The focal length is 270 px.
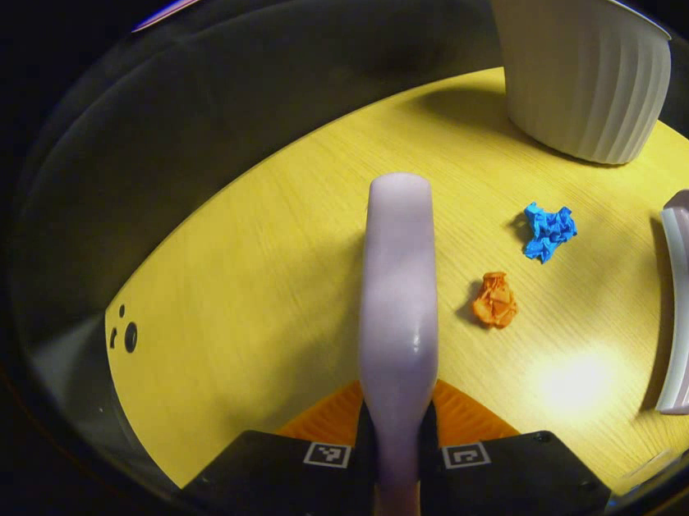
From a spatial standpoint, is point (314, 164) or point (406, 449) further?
point (314, 164)

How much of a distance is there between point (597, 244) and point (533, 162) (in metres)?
0.112

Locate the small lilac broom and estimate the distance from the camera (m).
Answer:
(399, 288), 0.112 m

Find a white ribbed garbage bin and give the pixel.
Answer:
[579, 75]

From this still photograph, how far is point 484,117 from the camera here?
23.8cm

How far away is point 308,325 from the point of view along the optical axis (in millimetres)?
186

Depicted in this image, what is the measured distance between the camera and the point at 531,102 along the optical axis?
16.4 cm

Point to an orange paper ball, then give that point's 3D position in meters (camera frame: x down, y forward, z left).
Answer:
(494, 299), at (0.029, 0.136, -0.088)

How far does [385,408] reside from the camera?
0.092 meters

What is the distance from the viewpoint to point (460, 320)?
0.491 ft

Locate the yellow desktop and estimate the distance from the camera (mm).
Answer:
(263, 288), 215 mm

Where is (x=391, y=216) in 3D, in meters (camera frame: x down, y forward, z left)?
(-0.024, 0.130, -0.023)

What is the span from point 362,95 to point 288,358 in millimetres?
358

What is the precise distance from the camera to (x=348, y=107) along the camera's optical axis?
0.305 m

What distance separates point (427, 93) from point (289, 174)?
0.239m

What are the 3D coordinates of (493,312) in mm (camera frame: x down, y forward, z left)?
(37, 134, -87)

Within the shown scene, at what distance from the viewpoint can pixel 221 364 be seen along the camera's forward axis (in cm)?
19.5

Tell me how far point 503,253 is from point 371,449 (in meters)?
0.160

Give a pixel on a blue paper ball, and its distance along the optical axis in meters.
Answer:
[548, 231], 0.146 meters

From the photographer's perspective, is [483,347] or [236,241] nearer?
[483,347]

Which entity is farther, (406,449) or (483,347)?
(483,347)

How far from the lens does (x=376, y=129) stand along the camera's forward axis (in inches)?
10.87
